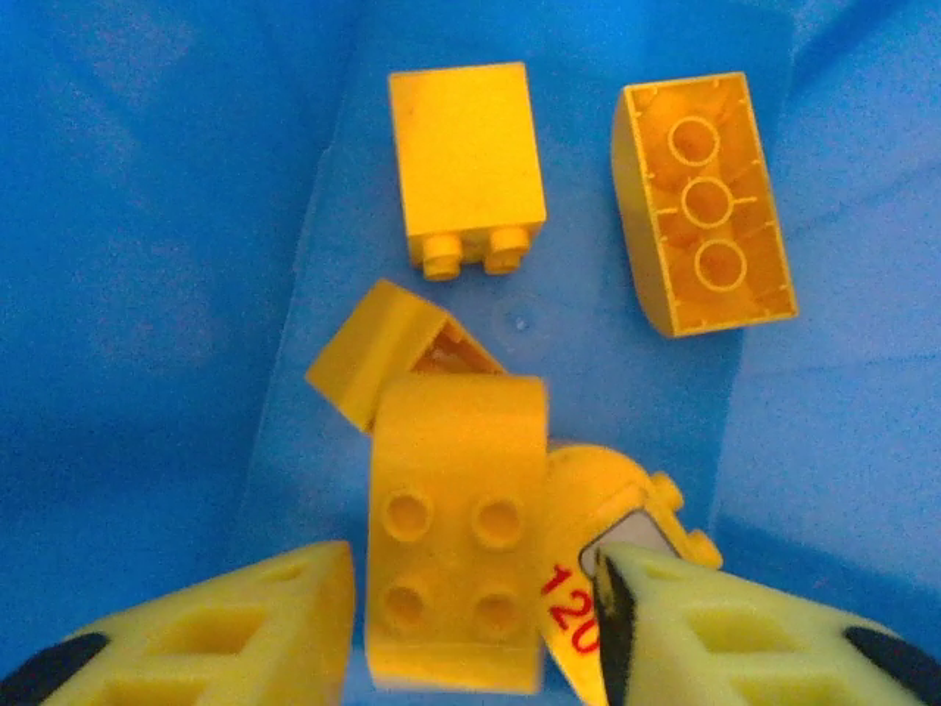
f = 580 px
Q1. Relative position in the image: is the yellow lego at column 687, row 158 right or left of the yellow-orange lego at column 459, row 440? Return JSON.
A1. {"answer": "right"}

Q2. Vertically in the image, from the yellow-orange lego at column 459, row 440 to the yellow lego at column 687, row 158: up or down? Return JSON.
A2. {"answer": "up"}

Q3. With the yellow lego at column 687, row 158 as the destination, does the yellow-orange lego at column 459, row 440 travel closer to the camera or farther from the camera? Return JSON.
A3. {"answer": "farther"}

